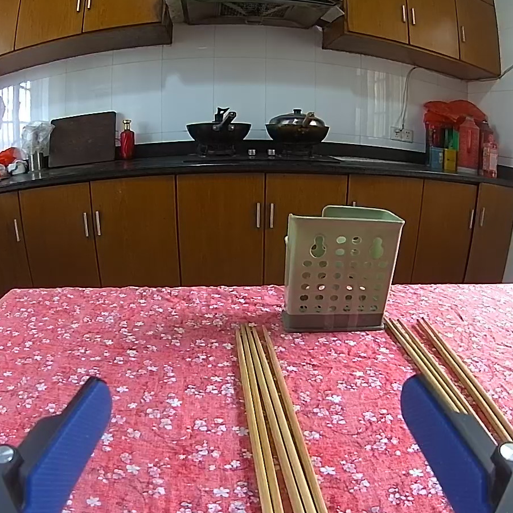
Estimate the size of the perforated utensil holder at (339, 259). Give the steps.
Physical span ≈ 15.3 cm
Edge pixels: (340, 330), (345, 206)
Span in pixels = √((345 - 340)² + (330 - 206)²) = 124 px
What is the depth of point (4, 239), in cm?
133.7
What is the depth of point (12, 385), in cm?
29.0
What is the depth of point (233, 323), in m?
0.44
